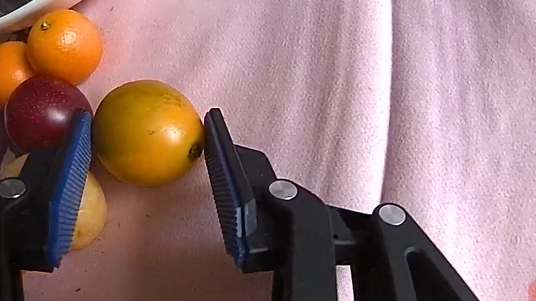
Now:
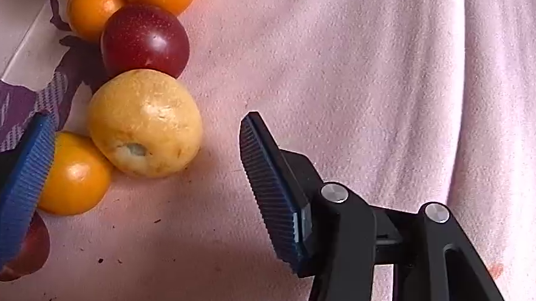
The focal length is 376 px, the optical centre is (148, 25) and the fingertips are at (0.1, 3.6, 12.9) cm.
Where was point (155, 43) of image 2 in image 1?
[54, 120]
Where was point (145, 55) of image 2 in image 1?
[44, 133]
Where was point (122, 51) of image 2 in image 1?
[23, 129]
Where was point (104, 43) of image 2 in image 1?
[7, 120]
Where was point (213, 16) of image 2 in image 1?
[120, 77]
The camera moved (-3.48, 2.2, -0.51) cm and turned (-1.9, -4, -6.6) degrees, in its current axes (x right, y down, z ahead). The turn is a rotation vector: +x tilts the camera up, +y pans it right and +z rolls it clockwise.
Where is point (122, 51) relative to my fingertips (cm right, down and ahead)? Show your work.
Match in image 1: (23, 129)
Lens distortion: too large to triangulate
Depth ≈ 15.3 cm
Right of the camera = (x − centre x) × depth / focal length = (122 − 148) × 15.3 / 376 = -1.1 cm
Down from the camera = (y − centre y) × depth / focal length = (51 − 25) × 15.3 / 376 = 1.1 cm
Offset = (right, down, depth) − fingertips = (-1.1, 1.1, 15.3) − (0.1, 3.6, 12.9) = (-1.2, -2.5, 2.4) cm
If I closed now, would that point be between the fingertips? no
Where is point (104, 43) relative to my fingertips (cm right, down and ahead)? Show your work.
Match in image 1: (7, 120)
Lens distortion: too large to triangulate
Depth ≈ 16.1 cm
Right of the camera = (x − centre x) × depth / focal length = (104 − 148) × 16.1 / 376 = -1.9 cm
Down from the camera = (y − centre y) × depth / focal length = (43 − 25) × 16.1 / 376 = 0.8 cm
Offset = (right, down, depth) − fingertips = (-1.9, 0.8, 16.1) − (0.1, 3.6, 12.9) = (-2.0, -2.8, 3.2) cm
If I closed now, would that point be between the fingertips? no
